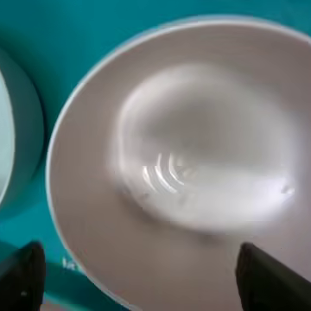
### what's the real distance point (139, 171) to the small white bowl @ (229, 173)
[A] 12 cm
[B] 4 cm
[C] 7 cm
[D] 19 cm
B

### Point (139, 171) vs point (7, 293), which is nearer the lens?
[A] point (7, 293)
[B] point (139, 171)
A

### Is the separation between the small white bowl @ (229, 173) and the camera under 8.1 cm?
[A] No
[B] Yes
A

